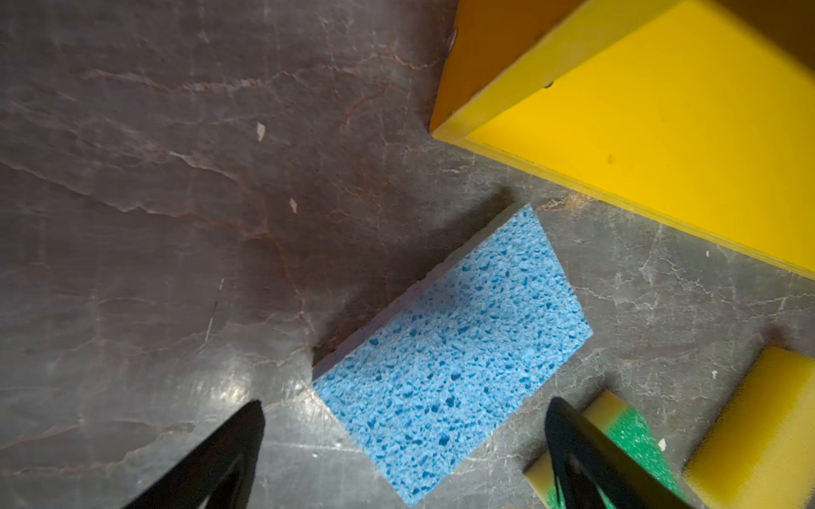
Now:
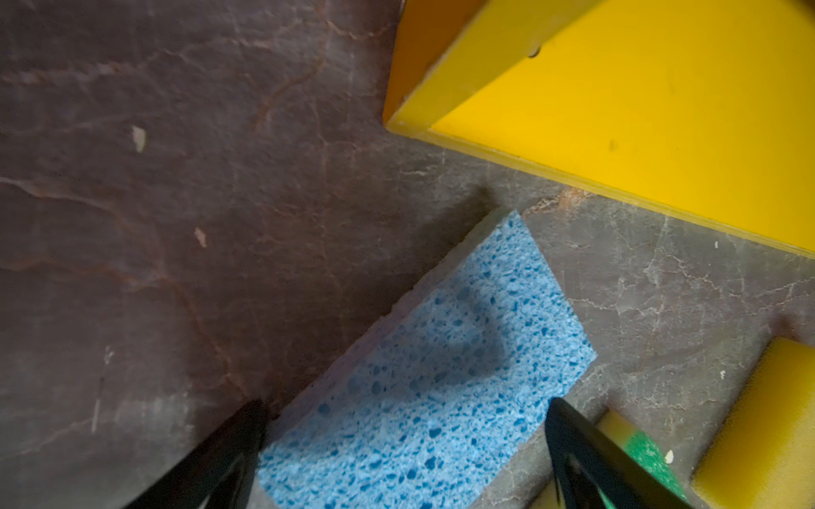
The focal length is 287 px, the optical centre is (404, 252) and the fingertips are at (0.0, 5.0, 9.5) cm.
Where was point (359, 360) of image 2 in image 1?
[401, 308]
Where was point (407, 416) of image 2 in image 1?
[435, 358]
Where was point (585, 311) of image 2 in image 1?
[585, 298]
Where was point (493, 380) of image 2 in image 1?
[505, 340]
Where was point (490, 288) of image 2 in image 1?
[506, 264]
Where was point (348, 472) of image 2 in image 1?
[387, 397]
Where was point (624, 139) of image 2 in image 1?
[621, 155]
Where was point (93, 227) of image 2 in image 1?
[224, 191]
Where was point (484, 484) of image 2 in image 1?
[492, 428]
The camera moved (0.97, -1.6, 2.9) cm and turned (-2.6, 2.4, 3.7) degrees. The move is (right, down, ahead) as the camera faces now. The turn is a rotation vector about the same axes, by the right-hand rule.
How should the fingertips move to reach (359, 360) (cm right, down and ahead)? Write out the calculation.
In image 1: (401, 308)
Lens distortion: small
Without the rotation = (401, 308) rotated by (2.6, -2.4, -3.7) degrees = (392, 295)
Parallax in y = 295 − 360 = -65 px
Pixels from centre = 295 − 252 = 43 px
Depth = (focal length × move down − pixels from centre × move ahead) ÷ parallax = (287 × (-1.6) − 43 × 2.9) ÷ (-65) = (-459.2 − 124.7) ÷ (-65) = -583.9 ÷ (-65) = 9.0 cm
Right of the camera ≈ -1.4 cm
Down from the camera ≈ 3.2 cm
From the fingertips = (right, down, depth) − fingertips = (-1.4, 3.2, 9.0) − (0.0, 5.0, 9.5) = (-1.4, -1.8, -0.5) cm
Between the fingers? no
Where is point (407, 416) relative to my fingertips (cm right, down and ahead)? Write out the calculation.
In image 1: (435, 358)
Lens distortion: small
Without the rotation = (435, 358) rotated by (2.6, -2.4, -3.7) degrees = (429, 341)
Parallax in y = 341 − 416 = -75 px
Pixels from centre = 341 − 252 = 89 px
Depth = (focal length × move down − pixels from centre × move ahead) ÷ parallax = (287 × (-1.6) − 89 × 2.9) ÷ (-75) = (-459.2 − 258.1) ÷ (-75) = -717.3 ÷ (-75) = 9.6 cm
Right of the camera ≈ 0.1 cm
Down from the camera ≈ 5.1 cm
From the fingertips = (right, down, depth) − fingertips = (0.1, 5.1, 9.6) − (0.0, 5.0, 9.5) = (0.1, 0.1, 0.1) cm
Between the fingers? yes
